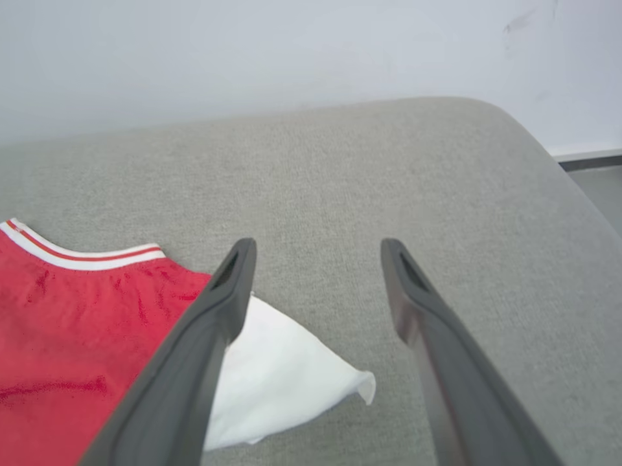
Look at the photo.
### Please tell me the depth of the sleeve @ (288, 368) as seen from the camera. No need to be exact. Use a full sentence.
The sleeve @ (288, 368) has a depth from the camera of 184 millimetres.

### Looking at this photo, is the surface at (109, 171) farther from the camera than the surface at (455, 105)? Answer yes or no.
No

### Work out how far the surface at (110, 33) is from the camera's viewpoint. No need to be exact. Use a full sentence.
Measured from the camera, the surface at (110, 33) is 422 millimetres away.

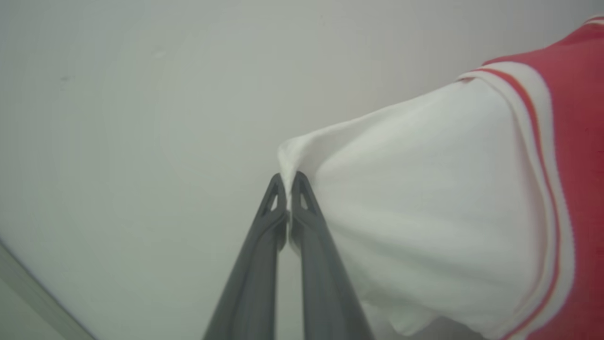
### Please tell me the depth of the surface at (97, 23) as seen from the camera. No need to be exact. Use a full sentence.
The surface at (97, 23) has a depth from the camera of 272 millimetres.

